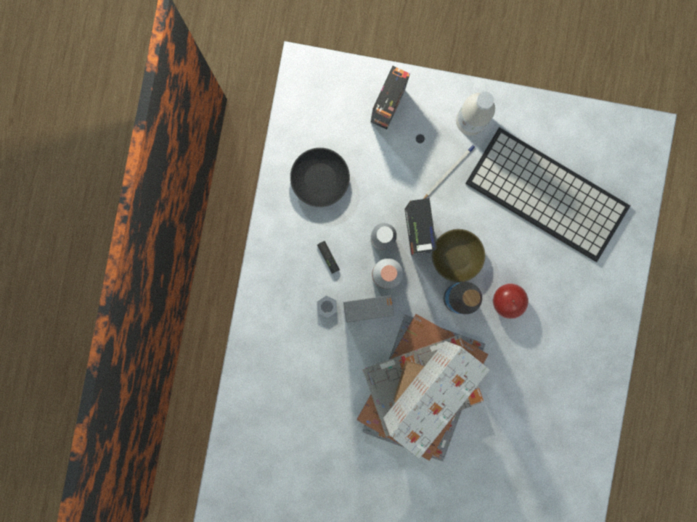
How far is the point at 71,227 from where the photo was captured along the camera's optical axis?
3.200 meters

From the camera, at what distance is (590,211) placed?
226.1 centimetres

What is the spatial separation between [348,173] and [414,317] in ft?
1.013

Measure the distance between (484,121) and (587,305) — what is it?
43.2 cm

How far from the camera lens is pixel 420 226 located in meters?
2.090

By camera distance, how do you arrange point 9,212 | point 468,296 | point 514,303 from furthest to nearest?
point 9,212, point 514,303, point 468,296

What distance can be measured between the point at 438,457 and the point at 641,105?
143.0cm

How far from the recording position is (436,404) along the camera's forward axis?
1.857m

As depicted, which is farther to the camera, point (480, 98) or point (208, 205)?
point (208, 205)

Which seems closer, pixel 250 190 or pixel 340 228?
pixel 340 228

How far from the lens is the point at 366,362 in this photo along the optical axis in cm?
226.4

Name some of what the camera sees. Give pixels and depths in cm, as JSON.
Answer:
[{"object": "box", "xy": [434, 397], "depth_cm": 185.7}, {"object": "battery", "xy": [328, 257], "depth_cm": 225.3}]

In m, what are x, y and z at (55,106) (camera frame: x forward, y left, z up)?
(3.212, 0.815, 0.429)

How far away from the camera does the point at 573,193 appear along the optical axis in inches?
89.05

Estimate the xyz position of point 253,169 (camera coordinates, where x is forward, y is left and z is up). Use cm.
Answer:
(321.0, 26.3, 25.5)

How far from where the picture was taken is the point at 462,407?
2218 mm

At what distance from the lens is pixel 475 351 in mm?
2237

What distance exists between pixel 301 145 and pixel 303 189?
0.293 feet
